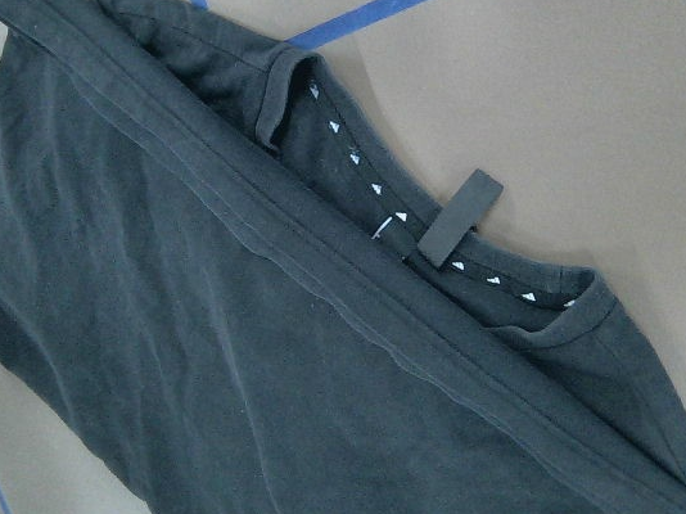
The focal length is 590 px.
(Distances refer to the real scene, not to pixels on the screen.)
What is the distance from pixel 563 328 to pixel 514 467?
0.088m

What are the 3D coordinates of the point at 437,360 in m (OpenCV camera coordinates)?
(0.050, 0.054, 0.313)

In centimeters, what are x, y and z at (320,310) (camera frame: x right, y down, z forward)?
(-1.3, 3.2, 35.2)

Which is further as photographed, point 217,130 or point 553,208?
point 217,130

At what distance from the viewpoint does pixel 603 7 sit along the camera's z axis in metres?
0.247

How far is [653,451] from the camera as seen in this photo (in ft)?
0.953

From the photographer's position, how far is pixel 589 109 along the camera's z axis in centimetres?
26.1

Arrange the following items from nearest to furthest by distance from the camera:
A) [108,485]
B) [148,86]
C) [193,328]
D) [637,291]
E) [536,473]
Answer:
[637,291] < [536,473] < [148,86] < [193,328] < [108,485]

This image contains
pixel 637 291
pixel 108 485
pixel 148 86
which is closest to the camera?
pixel 637 291

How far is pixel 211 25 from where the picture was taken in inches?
13.01

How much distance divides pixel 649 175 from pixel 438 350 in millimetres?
130

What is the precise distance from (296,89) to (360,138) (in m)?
0.046

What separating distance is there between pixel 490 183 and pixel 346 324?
119 mm

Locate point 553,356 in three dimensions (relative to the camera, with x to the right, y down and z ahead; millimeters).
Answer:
(105, 50, 298)

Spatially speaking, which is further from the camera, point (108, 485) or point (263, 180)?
point (108, 485)

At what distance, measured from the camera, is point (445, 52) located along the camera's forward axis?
280mm

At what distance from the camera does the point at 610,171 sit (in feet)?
0.868

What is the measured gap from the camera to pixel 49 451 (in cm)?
50.8

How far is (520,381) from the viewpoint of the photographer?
304 mm

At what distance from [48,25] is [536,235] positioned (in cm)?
31.8

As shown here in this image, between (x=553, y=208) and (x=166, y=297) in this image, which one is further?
(x=166, y=297)

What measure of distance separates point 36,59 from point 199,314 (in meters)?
0.198

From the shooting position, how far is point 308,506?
0.397 m
